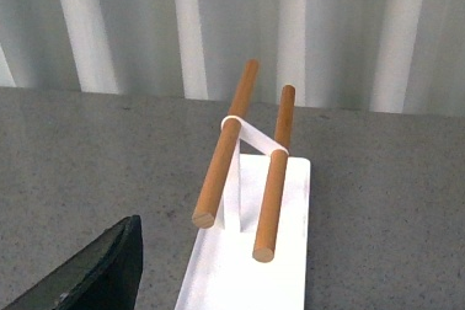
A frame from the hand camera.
can u tell if the white tray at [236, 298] is left or right of gripper
Answer: left
How far must I push the gripper forward so the fingertips line up with the white tray, in centimetres?
Answer: approximately 21.9 cm
